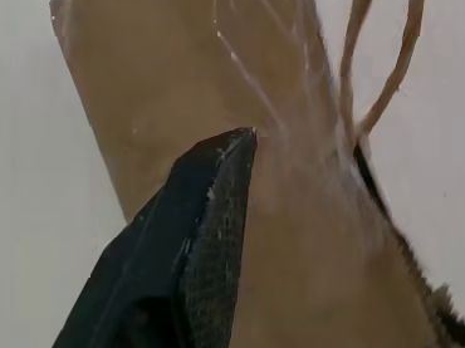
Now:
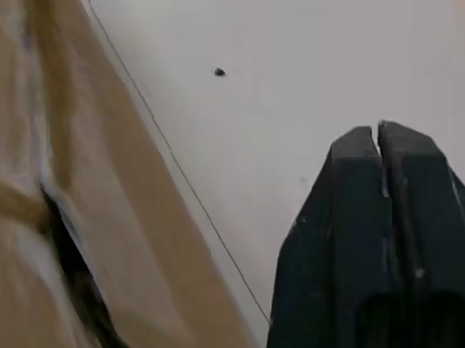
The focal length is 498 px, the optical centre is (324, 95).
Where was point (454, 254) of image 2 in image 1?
on the gripper
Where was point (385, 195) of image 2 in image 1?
on the gripper
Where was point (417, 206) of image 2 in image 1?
on the gripper
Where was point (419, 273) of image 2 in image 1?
on the gripper
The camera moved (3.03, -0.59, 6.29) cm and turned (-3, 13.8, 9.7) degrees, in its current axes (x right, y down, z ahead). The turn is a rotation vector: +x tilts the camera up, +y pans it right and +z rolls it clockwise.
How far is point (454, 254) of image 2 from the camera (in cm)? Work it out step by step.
In image 1: it moves with the camera, so can't triangulate
Depth ≈ 6.2 cm
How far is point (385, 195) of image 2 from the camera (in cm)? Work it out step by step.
In image 1: it moves with the camera, so can't triangulate
Depth ≈ 7.1 cm
